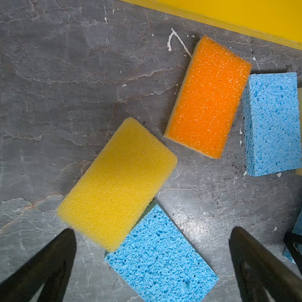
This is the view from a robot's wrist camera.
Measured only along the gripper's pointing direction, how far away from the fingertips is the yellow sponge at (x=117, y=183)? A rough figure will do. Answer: Approx. 7cm
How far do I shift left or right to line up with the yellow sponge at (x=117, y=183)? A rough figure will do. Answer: Left by 3cm
